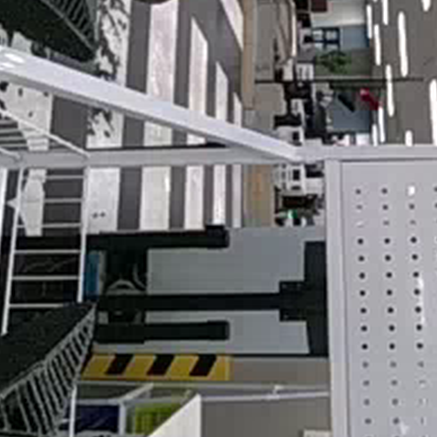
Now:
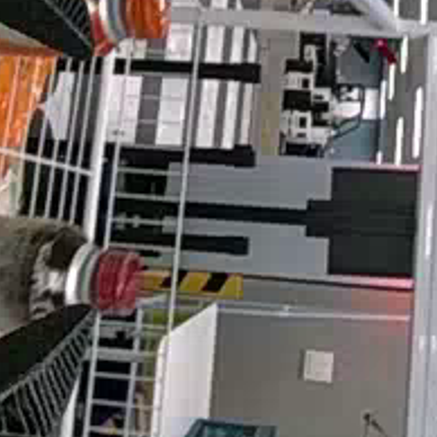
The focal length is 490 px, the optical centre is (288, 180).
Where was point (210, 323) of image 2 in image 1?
[194, 416]
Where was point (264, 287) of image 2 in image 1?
[254, 365]
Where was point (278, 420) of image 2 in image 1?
out of view
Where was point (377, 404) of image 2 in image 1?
out of view
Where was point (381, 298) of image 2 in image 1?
hidden
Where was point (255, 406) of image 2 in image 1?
out of view
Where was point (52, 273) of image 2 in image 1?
out of view
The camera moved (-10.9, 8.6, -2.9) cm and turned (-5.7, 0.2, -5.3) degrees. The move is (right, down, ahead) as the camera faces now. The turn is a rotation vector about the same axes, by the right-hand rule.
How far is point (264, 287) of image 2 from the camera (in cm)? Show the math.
Same point in image 1: (254, 365)
Lens distortion: small
With the camera's turn undone = (254, 365) rotated by (5.7, -0.2, 5.3) degrees = (239, 307)
Disparity in x = 239 - 264 = -25 px
Pixels from centre = 239 - 288 = -49 px
Depth = (focal length * move right - pixels from centre * move ahead) / disparity = (490 * (-10.9) - (-49) * (-2.9)) / (-25) = (-5341 - 142.1) / (-25) = -5483.1 / (-25) = 219.3 cm
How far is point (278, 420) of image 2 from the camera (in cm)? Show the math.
Same point in image 1: out of view, so can't triangulate
Estimated depth ≈ 208.4 cm
